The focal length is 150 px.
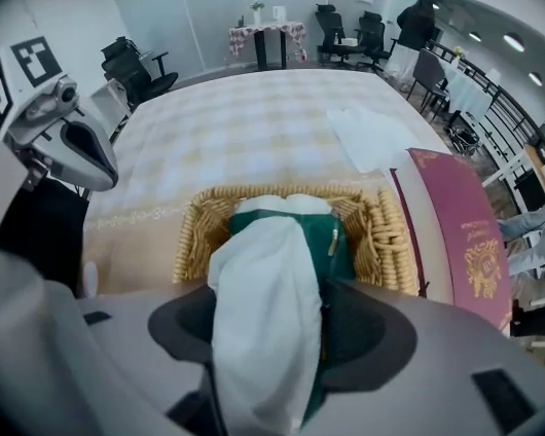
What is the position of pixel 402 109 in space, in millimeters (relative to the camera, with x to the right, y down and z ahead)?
(315, -259, 249)

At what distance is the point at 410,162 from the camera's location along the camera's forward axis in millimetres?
147

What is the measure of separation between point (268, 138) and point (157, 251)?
23.5 centimetres

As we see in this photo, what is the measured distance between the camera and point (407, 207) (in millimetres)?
156

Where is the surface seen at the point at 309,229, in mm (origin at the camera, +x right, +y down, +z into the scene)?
(22, 7, 93)

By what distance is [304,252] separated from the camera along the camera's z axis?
0.085 m

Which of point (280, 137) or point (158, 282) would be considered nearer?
point (158, 282)

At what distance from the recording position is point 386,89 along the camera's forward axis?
0.284 meters

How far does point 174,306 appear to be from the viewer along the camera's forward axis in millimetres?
55

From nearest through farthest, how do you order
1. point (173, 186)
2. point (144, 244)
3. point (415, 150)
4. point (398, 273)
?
point (398, 273)
point (415, 150)
point (144, 244)
point (173, 186)

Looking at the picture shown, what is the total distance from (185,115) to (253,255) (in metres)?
0.371

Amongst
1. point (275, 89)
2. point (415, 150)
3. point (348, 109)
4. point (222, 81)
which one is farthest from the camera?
point (222, 81)

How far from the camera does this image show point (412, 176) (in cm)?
14.5

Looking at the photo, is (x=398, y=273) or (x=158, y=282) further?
(x=158, y=282)

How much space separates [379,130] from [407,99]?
2.357 metres

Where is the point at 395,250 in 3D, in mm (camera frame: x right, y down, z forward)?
(76, 22, 81)

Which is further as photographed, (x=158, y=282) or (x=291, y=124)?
(x=291, y=124)

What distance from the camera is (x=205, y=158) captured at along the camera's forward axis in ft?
0.756

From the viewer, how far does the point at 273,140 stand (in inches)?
9.12

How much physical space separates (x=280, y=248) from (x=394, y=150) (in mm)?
265

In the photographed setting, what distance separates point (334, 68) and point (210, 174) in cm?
289.5

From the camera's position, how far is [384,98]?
0.875 ft

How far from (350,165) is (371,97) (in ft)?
0.847
